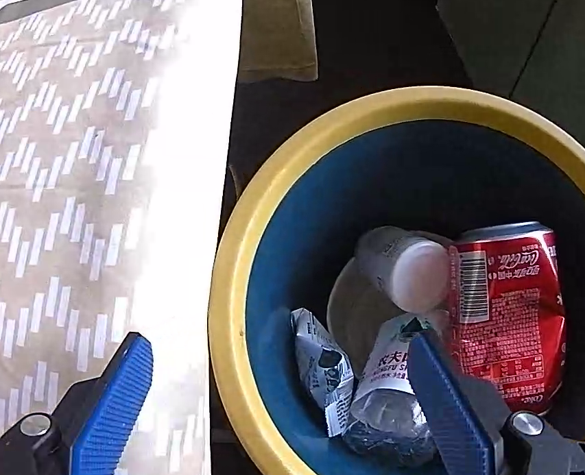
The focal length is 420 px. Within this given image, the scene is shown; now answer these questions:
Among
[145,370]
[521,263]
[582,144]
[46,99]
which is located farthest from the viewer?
[582,144]

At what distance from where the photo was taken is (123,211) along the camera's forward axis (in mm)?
155

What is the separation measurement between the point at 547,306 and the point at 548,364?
3.3 cm

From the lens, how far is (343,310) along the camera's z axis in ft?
1.04

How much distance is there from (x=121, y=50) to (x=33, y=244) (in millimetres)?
105

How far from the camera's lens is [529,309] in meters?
0.20

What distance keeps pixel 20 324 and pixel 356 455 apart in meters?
0.20

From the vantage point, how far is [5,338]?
0.14 m

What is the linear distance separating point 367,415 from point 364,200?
0.14 m

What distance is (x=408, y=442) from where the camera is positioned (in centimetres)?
21.7

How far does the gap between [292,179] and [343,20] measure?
1034mm

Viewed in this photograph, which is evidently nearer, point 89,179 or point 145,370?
point 145,370

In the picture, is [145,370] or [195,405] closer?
[145,370]

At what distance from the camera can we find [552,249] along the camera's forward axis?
0.659 ft

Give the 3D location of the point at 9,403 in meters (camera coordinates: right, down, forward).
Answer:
(-0.115, 0.069, 0.135)

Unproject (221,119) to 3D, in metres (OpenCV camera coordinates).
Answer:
(-0.032, -0.054, 0.185)

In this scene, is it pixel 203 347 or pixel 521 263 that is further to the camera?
pixel 521 263

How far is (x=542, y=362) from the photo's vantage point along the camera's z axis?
0.20m

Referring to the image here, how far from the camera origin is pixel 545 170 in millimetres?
210

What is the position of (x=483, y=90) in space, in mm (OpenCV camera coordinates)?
(428, -325, 834)

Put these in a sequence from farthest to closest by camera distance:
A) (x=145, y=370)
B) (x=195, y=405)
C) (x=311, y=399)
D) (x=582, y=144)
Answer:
(x=582, y=144) > (x=311, y=399) > (x=195, y=405) > (x=145, y=370)

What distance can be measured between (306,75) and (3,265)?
44.8 cm

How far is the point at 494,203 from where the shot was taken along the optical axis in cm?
25.2
